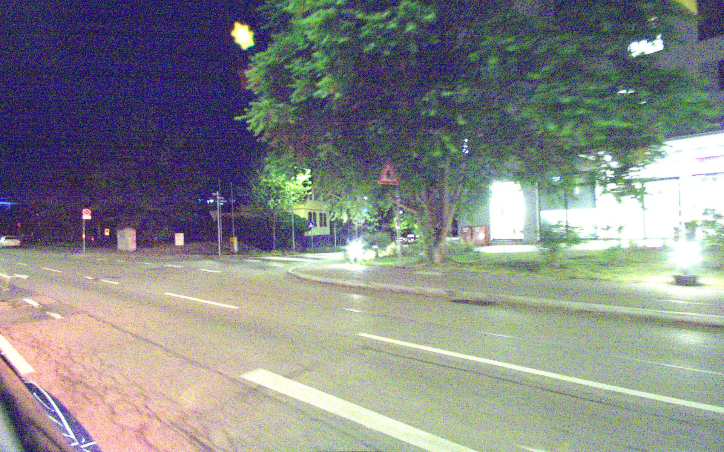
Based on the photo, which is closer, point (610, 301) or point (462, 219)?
point (610, 301)

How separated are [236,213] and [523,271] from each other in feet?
129

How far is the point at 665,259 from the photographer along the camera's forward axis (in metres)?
11.4

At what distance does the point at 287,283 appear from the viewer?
10.7 metres

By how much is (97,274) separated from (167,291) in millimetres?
6725

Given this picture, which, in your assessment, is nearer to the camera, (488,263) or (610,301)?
(610,301)

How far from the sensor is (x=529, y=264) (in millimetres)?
11874

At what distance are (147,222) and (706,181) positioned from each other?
108 feet

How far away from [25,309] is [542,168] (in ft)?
41.4

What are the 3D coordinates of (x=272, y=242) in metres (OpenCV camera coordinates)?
(-6.80, 1.41, 30.44)

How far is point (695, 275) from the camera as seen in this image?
8613 mm

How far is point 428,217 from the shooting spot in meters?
14.3

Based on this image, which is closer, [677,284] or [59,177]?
[677,284]

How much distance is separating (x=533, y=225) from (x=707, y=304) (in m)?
15.8

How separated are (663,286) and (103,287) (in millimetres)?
13403

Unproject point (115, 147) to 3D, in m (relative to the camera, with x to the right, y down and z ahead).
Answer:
(-19.03, -5.93, 29.78)

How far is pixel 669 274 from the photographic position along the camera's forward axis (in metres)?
8.67

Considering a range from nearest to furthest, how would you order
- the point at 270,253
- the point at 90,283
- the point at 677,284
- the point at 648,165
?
the point at 677,284 → the point at 648,165 → the point at 90,283 → the point at 270,253

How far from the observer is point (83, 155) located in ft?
121

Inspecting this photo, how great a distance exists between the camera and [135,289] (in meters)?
9.77

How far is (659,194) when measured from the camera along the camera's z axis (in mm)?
9202

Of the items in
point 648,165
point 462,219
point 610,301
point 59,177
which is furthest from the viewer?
point 59,177

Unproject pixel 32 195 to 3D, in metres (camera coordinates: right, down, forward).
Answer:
(-37.28, -3.25, 43.30)
